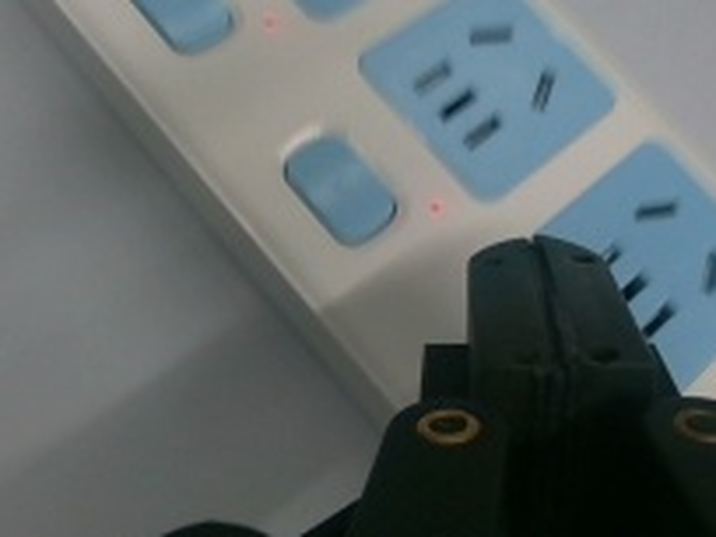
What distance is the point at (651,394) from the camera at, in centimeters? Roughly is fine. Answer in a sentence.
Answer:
Relative to the camera, the point at (651,394) sits at a depth of 7 centimeters.
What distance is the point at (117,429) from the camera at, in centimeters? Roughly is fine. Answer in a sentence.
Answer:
Relative to the camera, the point at (117,429) sits at a depth of 14 centimeters.
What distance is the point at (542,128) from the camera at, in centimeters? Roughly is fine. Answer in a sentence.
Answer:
Relative to the camera, the point at (542,128) sits at a depth of 13 centimeters.
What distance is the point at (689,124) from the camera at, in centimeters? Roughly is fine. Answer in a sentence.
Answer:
Relative to the camera, the point at (689,124) sits at a depth of 16 centimeters.
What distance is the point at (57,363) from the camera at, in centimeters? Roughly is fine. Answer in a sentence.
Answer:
Relative to the camera, the point at (57,363) sits at a depth of 14 centimeters.
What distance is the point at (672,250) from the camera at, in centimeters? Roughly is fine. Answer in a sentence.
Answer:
Relative to the camera, the point at (672,250) sits at a depth of 12 centimeters.
